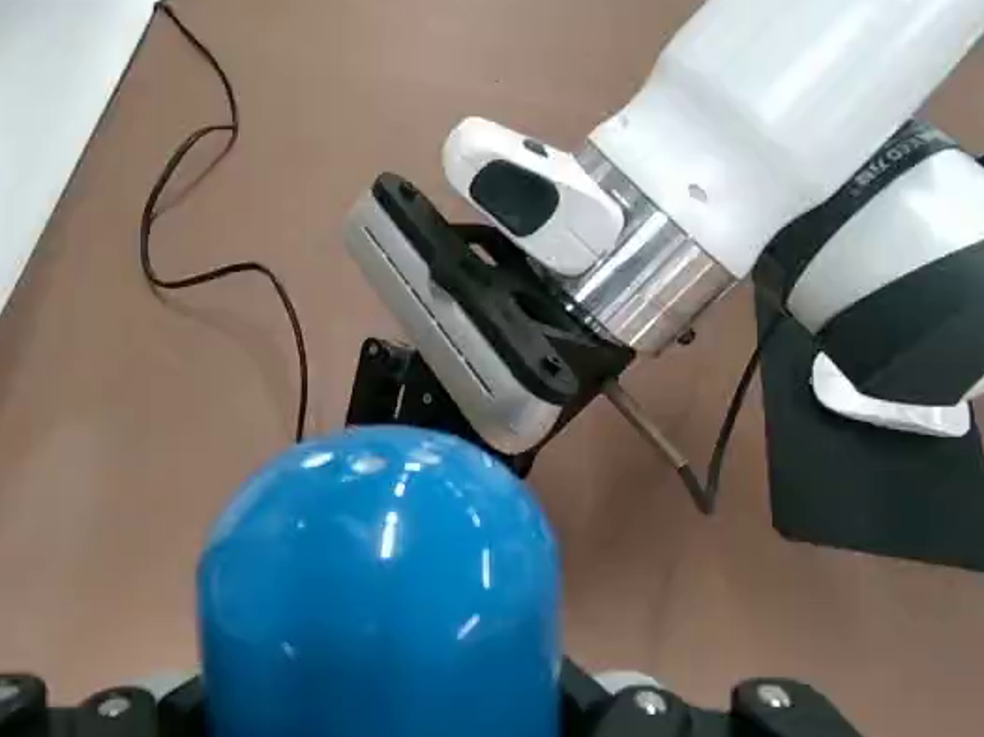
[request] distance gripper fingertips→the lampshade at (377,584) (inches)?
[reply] 2.8
